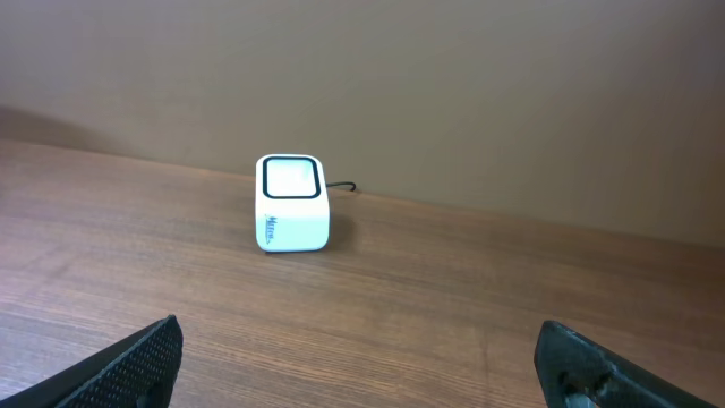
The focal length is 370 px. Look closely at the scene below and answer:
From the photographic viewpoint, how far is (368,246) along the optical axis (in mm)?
486

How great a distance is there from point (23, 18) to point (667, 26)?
0.99 metres

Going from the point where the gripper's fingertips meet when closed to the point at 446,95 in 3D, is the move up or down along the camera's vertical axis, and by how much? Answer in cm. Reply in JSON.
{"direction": "up", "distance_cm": 19.6}

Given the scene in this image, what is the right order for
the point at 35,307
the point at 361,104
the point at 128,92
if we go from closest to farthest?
1. the point at 35,307
2. the point at 361,104
3. the point at 128,92

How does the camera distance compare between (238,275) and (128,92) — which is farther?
(128,92)

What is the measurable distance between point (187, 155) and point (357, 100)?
33.9cm

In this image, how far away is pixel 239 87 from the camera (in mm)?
607

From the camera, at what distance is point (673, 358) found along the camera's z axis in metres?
0.35

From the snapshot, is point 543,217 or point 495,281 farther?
point 543,217

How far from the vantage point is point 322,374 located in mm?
301

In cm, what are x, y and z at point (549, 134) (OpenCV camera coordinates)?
(28.7, -10.3, 54.9)

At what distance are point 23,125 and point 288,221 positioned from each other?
66.2 centimetres

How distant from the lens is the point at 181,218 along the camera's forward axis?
0.51 metres

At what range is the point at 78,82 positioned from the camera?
25.82 inches

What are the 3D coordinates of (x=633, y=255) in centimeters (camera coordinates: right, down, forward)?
(39.9, 7.6, 52.8)

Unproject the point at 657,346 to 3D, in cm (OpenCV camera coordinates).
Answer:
(30.1, 14.4, 36.6)

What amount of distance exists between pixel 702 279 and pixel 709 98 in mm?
244

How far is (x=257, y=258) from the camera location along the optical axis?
0.44 m

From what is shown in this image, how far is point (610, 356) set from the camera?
7.1 centimetres

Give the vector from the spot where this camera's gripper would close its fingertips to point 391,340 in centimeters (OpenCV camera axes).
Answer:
(3.0, 9.4, 24.8)

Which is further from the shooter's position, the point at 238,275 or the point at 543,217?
the point at 543,217

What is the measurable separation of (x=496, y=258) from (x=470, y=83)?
0.840 feet

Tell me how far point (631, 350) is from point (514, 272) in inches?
5.45

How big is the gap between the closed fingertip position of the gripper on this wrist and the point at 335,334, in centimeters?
26.4

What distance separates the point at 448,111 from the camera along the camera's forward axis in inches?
22.12

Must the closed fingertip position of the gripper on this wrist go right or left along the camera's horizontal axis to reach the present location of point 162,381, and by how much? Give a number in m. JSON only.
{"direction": "left", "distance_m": 0.046}

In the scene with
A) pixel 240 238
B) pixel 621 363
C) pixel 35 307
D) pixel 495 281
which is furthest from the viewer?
pixel 240 238
